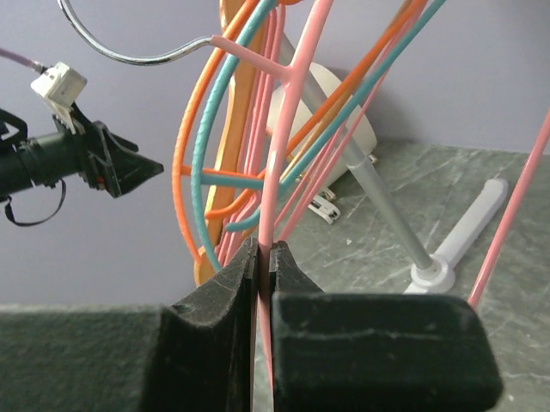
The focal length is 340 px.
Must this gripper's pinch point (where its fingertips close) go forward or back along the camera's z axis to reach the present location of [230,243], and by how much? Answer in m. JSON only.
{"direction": "forward", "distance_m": 0.119}

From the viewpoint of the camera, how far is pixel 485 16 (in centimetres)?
44.3

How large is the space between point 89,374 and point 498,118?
2.170 ft

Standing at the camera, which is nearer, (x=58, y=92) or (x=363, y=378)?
(x=363, y=378)

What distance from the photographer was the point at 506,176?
1.812 ft

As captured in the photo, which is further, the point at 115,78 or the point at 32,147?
the point at 115,78

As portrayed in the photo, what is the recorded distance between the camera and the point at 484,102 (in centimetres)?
54.6

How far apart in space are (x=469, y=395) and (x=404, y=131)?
784 millimetres

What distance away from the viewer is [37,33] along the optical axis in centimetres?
63.6

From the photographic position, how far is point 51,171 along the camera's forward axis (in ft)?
1.303

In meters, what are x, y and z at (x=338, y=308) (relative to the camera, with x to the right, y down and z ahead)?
(0.006, 0.010, 0.033)

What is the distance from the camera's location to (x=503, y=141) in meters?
0.580

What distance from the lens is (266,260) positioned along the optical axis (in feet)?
0.369

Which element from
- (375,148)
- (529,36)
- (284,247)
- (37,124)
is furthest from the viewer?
(375,148)

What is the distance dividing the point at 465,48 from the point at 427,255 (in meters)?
0.310

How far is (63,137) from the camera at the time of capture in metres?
0.402

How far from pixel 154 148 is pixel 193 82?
0.182 meters

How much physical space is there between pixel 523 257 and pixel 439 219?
0.142 m

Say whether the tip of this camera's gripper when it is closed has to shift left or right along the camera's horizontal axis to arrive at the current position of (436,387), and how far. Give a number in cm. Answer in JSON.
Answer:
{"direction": "right", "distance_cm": 1.7}

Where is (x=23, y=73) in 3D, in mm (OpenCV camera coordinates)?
(-491, -248, 636)

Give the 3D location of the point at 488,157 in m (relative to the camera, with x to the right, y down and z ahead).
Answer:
(0.369, -0.082, 0.597)

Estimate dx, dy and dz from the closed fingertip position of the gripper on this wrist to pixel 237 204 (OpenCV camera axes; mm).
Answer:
(-32, -16, 122)

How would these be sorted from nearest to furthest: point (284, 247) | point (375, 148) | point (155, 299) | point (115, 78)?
1. point (284, 247)
2. point (115, 78)
3. point (375, 148)
4. point (155, 299)

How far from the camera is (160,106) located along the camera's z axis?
77.3 centimetres

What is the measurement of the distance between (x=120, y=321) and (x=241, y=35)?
0.653ft

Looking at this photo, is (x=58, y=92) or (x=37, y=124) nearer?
(x=58, y=92)

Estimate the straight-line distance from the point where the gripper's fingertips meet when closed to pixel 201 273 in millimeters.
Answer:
145
